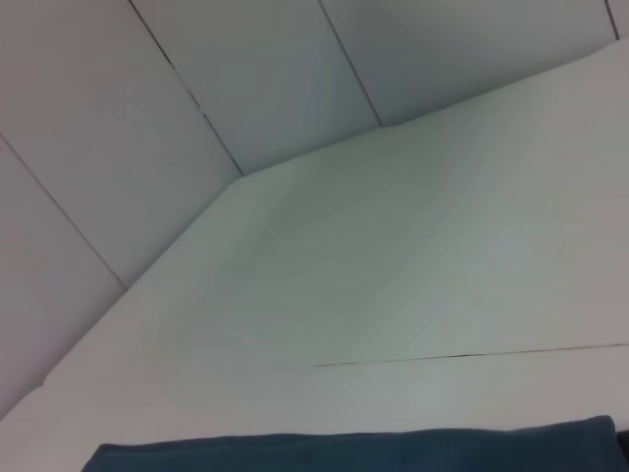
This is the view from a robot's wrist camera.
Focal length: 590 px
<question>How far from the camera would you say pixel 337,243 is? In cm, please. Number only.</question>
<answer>76.0</answer>
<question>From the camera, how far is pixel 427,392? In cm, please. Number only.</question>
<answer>45.6</answer>
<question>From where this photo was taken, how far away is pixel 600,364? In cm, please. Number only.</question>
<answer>39.4</answer>
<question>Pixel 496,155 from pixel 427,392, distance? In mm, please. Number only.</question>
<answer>375</answer>
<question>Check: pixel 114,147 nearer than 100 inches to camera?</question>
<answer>yes</answer>
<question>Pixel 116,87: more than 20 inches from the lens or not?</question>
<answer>yes</answer>
